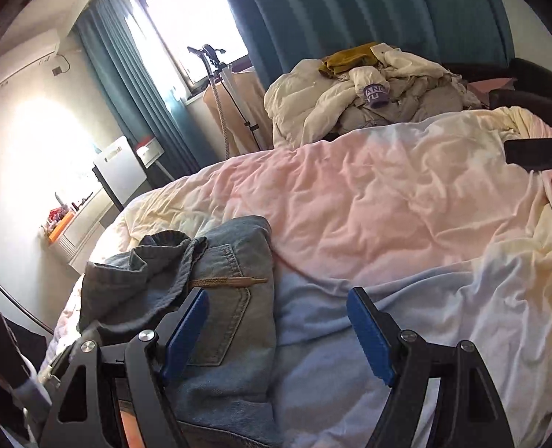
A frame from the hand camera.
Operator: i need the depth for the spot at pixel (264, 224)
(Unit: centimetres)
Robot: 28.8 cm.
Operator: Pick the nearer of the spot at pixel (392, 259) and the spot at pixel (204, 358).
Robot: The spot at pixel (204, 358).
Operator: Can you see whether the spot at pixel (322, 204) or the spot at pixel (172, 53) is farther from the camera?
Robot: The spot at pixel (172, 53).
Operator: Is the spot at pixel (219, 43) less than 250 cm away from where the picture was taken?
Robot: Yes.
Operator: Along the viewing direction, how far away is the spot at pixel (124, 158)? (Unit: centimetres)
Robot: 108.7 cm.
